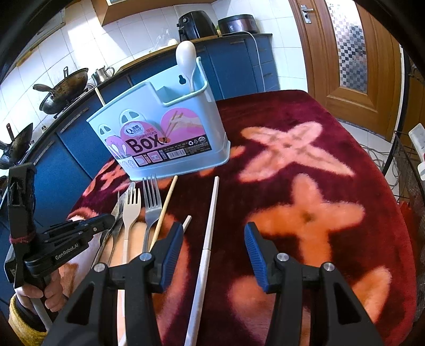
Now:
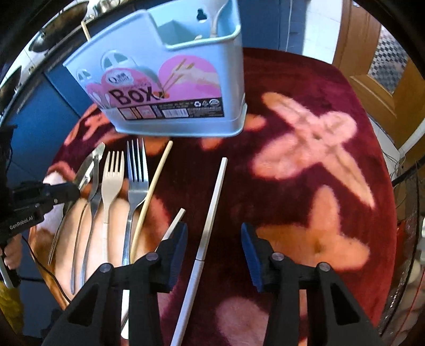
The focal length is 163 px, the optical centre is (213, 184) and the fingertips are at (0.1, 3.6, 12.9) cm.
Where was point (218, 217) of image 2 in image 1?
[218, 215]
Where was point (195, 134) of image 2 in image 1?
[193, 170]
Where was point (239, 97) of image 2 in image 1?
[220, 133]
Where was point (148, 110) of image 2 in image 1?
[156, 155]
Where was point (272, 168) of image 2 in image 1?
[255, 175]
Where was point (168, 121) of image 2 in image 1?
[172, 161]
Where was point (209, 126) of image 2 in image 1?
[203, 160]
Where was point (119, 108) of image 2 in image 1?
[133, 156]
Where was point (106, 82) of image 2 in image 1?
[124, 133]
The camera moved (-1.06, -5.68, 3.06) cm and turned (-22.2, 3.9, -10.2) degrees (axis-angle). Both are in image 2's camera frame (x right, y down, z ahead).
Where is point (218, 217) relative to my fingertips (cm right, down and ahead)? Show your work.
Match in image 1: (218, 215)
Lens distortion: small
Without the rotation = (218, 215) rotated by (22.2, -3.9, 10.2) degrees = (207, 151)
Shift in y = 151 - 217 = -66 px
Pixels from centre = 151 - 184 = -33 px
Depth = (focal length × move down - pixels from centre × move ahead) / shift = (163 × (-5.68) - (-33) × 3.06) / (-66) = (-925.84 - (-100.98)) / (-66) = -824.86 / (-66) = 12.5 cm
Right of the camera = (x - centre x) × depth / focal length = (218 - 213) × 12.5 / 163 = 0.4 cm
Down from the camera = (y - centre y) × depth / focal length = (217 - 184) × 12.5 / 163 = 2.5 cm
Offset = (right, down, depth) - fingertips = (0.4, 2.5, 12.5) - (0.1, 3.6, 12.9) = (0.3, -1.1, -0.4) cm
Between the fingers? maybe
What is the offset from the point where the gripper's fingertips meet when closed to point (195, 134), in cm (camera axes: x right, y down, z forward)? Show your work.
Match in image 1: (193, 170)
Lens distortion: small
Without the rotation = (193, 170) rotated by (22.2, -3.9, 10.2) degrees = (188, 95)
Shift in y = 95 - 134 = -39 px
Pixels from centre = 95 - 184 = -89 px
Depth = (focal length × move down - pixels from centre × move ahead) / shift = (163 × (-5.68) - (-89) × 3.06) / (-39) = (-925.84 - (-272.34)) / (-39) = -653.5 / (-39) = 16.8 cm
Right of the camera ≈ -1.9 cm
Down from the camera ≈ -5.3 cm
Offset = (right, down, depth) - fingertips = (-1.9, -5.3, 16.8) - (0.1, 3.6, 12.9) = (-2.0, -8.9, 3.9) cm
Between the fingers? no
